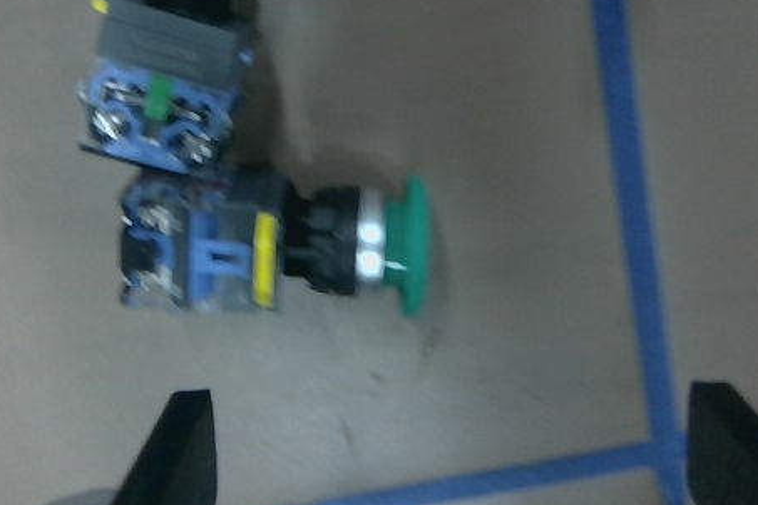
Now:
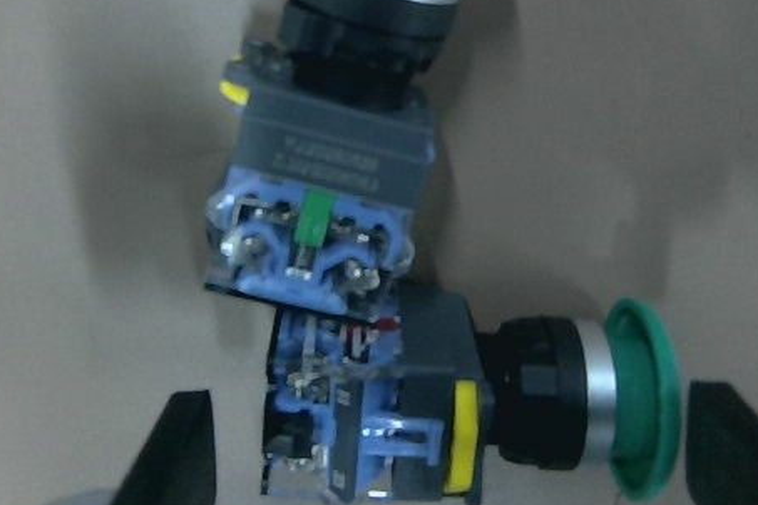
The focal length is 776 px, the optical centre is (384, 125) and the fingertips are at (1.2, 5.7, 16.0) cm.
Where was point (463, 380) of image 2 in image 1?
[262, 212]
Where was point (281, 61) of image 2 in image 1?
out of view
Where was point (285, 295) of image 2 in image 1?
[139, 156]
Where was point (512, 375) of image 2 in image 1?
[305, 216]
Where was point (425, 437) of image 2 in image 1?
[238, 258]
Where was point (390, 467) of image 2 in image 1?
[220, 286]
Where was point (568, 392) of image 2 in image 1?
[344, 227]
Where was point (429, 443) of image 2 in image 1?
[241, 263]
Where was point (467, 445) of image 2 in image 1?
[266, 260]
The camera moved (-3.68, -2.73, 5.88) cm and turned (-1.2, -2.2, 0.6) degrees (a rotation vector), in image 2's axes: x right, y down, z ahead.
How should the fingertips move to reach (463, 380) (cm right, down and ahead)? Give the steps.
Match in image 1: (262, 212)
Lens distortion: small
Without the rotation = (262, 212) rotated by (1.2, 2.2, -0.6) degrees = (293, 196)
Disparity in y = 196 - 380 = -184 px
Pixels from centre = 196 - 125 = 71 px
Depth = (focal length × move down - pixels from centre × move ahead) / disparity = (776 × (-2.73) - 71 × 5.88) / (-184) = (-2118.48 - 417.48) / (-184) = -2535.96 / (-184) = 13.8 cm
Right of the camera = (x - centre x) × depth / focal length = (463 - 384) × 13.8 / 776 = 1.4 cm
Down from the camera = (y - centre y) × depth / focal length = (380 - 125) × 13.8 / 776 = 4.5 cm
From the fingertips = (right, down, depth) - fingertips = (1.4, 4.5, 13.8) - (1.2, 5.7, 16.0) = (0.2, -1.2, -2.2) cm
Is that point where the fingertips would close? maybe
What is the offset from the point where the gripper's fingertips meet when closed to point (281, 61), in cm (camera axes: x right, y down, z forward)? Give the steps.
Match in image 1: out of view, so can't triangulate
Depth ≈ 14.1 cm
Right of the camera = (x - centre x) × depth / focal length = (281 - 384) × 14.1 / 776 = -1.9 cm
Down from the camera = (y - centre y) × depth / focal length = (61 - 125) × 14.1 / 776 = -1.2 cm
From the fingertips = (right, down, depth) - fingertips = (-1.9, -1.2, 14.1) - (1.2, 5.7, 16.0) = (-3.1, -6.9, -1.9) cm
Is that point where the fingertips would close? no
